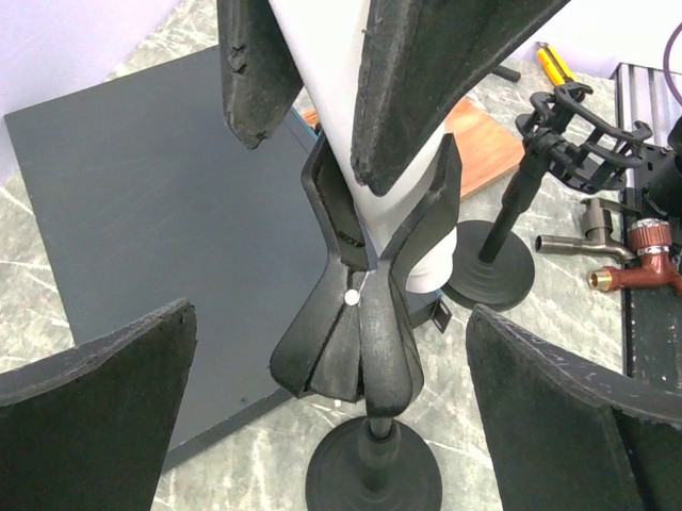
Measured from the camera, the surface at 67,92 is 60 cm away.
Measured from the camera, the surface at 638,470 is 6 cm away.
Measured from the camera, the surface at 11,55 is 52 cm away.
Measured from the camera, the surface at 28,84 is 55 cm away.
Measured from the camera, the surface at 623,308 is 49 cm away.
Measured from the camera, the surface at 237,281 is 41 cm away.
